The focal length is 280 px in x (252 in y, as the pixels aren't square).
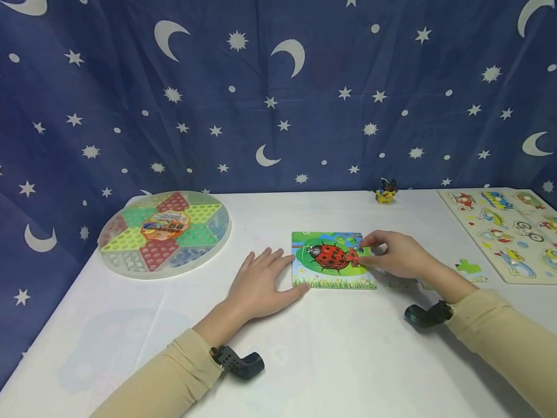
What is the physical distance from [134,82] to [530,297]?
2.681 ft

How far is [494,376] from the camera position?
0.39 meters

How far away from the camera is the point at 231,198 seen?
28.20 inches

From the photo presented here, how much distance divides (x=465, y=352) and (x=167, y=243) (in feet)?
1.76

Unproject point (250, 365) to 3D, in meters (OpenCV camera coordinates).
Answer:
(-0.037, 0.229, 0.364)

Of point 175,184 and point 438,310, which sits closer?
point 438,310

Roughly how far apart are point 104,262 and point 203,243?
0.636 ft

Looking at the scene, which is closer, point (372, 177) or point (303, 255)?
point (303, 255)

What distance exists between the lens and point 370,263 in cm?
50.5

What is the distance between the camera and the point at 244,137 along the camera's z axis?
62.1cm

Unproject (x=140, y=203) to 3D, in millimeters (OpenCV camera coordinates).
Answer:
(-345, -14, 678)

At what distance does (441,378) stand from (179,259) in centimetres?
46.0

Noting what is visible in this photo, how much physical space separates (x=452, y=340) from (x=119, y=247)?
0.61 metres

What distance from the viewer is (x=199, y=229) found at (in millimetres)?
598

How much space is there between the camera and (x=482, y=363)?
0.40 meters

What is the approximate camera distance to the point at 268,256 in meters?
0.52

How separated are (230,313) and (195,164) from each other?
0.42 m

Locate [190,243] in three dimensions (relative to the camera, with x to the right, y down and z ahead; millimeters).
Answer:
(-181, 78, 562)

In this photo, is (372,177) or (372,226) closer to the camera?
(372,226)

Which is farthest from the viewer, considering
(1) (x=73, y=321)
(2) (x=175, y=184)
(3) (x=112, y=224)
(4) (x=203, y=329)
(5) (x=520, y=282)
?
(2) (x=175, y=184)

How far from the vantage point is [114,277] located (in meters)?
0.50

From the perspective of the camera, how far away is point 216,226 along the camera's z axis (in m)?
0.60

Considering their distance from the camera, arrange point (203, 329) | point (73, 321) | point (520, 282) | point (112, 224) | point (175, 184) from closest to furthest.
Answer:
1. point (203, 329)
2. point (73, 321)
3. point (520, 282)
4. point (112, 224)
5. point (175, 184)
